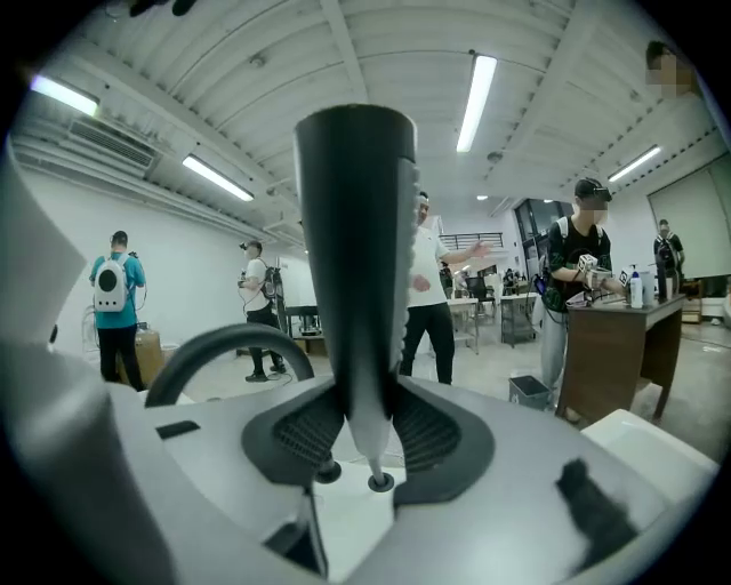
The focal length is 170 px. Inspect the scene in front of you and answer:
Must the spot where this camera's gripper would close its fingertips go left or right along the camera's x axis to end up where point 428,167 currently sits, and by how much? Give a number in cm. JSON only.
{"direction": "right", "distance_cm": 98.6}

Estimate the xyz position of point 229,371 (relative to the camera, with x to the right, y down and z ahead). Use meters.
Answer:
(-2.100, 1.199, 2.043)

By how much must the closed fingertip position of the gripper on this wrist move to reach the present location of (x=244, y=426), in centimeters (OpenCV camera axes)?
(-3.9, -0.3, -6.1)

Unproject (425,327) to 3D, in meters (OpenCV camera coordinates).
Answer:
(0.401, 0.248, 1.174)

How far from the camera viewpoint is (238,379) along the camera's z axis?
1.830 m

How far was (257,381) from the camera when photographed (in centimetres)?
183.7

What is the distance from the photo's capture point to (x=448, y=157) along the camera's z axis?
6.855ft

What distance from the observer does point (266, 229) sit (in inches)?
135.59

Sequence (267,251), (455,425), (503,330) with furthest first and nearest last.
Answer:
1. (267,251)
2. (503,330)
3. (455,425)

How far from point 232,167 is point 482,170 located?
4.011 meters

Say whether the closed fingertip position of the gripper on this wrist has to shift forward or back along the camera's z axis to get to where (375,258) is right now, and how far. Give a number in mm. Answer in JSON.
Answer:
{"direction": "back", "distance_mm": 58}

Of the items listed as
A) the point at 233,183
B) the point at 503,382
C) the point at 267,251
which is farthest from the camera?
the point at 267,251

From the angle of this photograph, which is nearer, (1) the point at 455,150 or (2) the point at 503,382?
(2) the point at 503,382

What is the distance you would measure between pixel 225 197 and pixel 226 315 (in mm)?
2390

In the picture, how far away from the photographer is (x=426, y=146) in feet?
6.340

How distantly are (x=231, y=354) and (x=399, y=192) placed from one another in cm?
370.8

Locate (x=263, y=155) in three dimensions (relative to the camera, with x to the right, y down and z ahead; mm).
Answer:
(-1477, -1914, 1822)

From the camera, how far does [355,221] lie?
4.4 centimetres

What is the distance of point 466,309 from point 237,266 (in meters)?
4.686

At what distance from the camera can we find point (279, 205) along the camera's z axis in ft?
10.184

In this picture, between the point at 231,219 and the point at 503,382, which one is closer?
the point at 503,382

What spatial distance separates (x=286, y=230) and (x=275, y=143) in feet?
8.643

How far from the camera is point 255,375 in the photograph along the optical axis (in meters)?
1.892

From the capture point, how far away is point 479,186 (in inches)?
103.09

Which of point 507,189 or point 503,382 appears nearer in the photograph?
point 503,382

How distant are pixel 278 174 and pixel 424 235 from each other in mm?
2615

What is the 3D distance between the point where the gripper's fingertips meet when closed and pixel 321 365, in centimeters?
264.5
